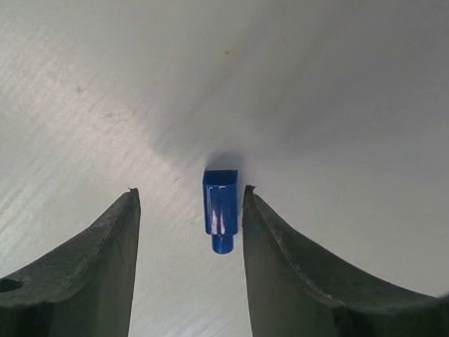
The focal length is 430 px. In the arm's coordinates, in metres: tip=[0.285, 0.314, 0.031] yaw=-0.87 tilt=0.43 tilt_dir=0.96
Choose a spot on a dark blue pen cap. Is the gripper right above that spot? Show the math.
Dark blue pen cap: at (219, 179)
Spot straight below the gripper: (197, 168)
Gap right in the image ≈ 0.009 m
Gap up in the image ≈ -0.001 m
Image right, in the arm's axes = (cos(yaw), sin(yaw)) = (cos(-0.87), sin(-0.87)) = (0.645, -0.764)
Image up, in the arm's axes = (-sin(yaw), cos(yaw)) = (0.764, 0.645)
Move = gap right · image right + gap up · image up = 0.009 · (0.645, -0.764) + (-0.001) · (0.764, 0.645) = (0.005, -0.008) m
Goal = tip + move = (0.285, 0.314) + (0.005, -0.008) = (0.290, 0.306) m
Distance to move = √(0.005² + (-0.008)²) = 0.009 m
Lined up (within 0.02 m)? 0.009 < 0.02, so yes
